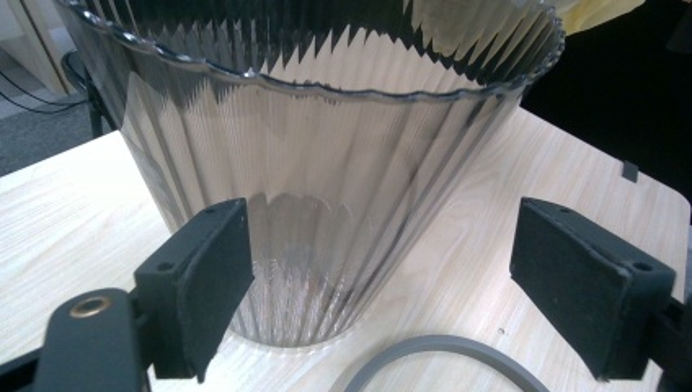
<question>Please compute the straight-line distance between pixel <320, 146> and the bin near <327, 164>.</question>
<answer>0.8 cm</answer>
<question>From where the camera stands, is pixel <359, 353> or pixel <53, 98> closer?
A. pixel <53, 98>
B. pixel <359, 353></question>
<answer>B</answer>
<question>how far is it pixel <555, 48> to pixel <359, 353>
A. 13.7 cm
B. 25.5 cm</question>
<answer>B</answer>
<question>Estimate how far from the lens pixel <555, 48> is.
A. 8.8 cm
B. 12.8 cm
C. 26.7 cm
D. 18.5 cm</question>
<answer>B</answer>
